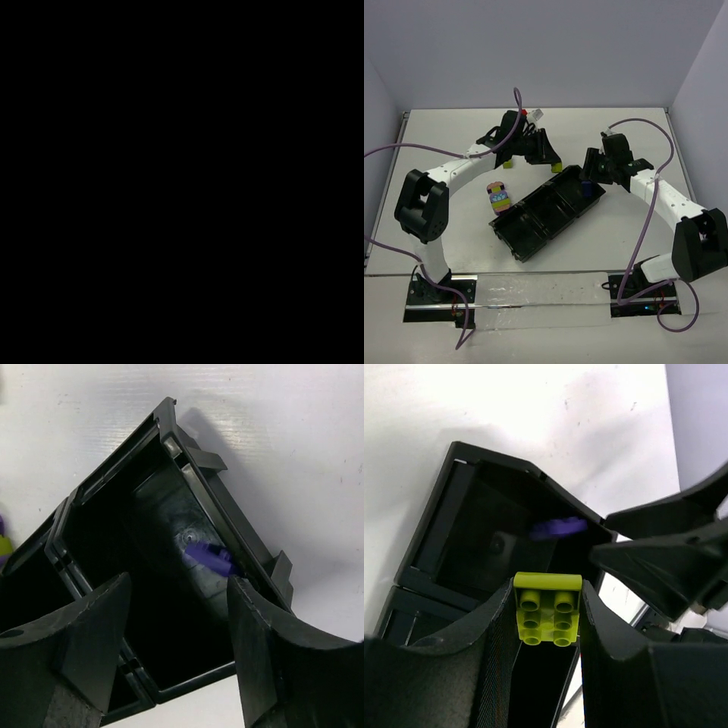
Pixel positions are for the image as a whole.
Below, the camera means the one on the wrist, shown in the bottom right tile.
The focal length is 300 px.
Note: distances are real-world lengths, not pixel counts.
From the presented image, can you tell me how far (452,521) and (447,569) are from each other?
2.52 inches

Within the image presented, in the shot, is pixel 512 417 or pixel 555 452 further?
pixel 555 452

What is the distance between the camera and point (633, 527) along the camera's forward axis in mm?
265

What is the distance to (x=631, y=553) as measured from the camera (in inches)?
8.24

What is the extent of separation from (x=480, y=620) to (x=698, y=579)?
0.159 metres

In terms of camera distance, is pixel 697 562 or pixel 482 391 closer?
pixel 697 562

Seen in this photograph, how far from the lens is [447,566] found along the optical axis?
0.908 ft

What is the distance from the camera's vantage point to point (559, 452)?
13.91 inches

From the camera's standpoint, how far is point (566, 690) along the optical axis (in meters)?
0.031

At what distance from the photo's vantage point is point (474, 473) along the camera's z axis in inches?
9.38

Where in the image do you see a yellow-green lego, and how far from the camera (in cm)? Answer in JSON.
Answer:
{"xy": [548, 608], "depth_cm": 10.5}

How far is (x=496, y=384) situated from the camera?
28.7 centimetres

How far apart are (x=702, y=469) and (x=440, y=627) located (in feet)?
1.851

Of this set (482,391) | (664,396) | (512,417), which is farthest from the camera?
(664,396)

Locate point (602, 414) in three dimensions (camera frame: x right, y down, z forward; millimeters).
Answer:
(75, -176, 396)

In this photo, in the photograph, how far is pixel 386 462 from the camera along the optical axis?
23.4 centimetres

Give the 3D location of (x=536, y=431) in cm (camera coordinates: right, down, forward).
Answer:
(-1.0, -12.4, 32.7)

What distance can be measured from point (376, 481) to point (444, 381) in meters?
0.102
